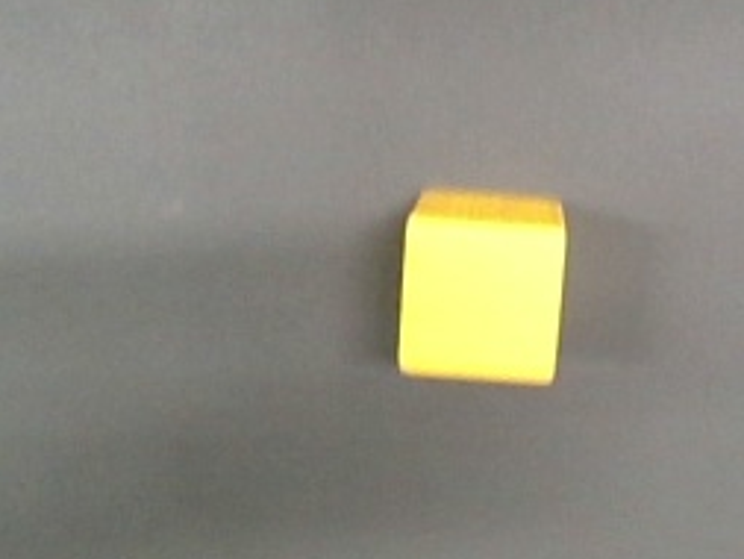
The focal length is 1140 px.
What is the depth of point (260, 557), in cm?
42.5
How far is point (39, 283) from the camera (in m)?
0.41
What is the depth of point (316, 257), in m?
0.41
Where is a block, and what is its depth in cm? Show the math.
Position in the image: (486, 257)
Endpoints: (405, 281), (563, 292)
Size in pixels = √((563 - 405)² + (292 - 281)²) = 158 px
True size ≈ 5.0 cm
Depth = focal length · true size / size in pixels = 1140 · 5.0 / 158 = 36.1 cm
